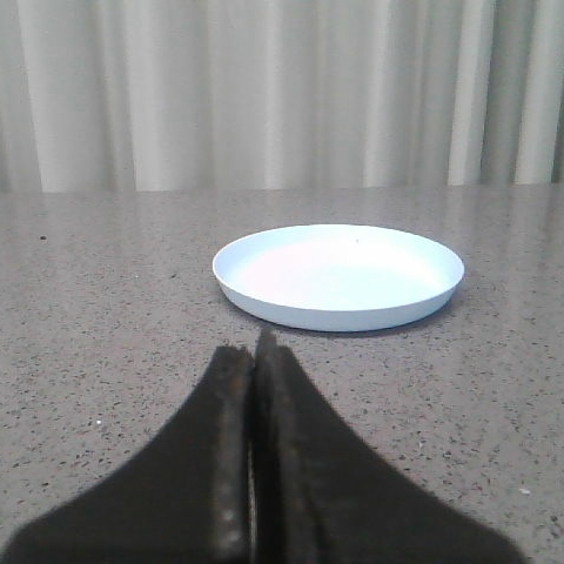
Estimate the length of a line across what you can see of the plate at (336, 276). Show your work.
Actual span: about 17.5 cm
Edge pixels: (215, 278), (463, 278)
Apparent span = 463 - 215 = 248 px
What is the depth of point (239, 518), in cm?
6.3
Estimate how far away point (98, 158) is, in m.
0.771
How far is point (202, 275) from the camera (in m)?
0.470
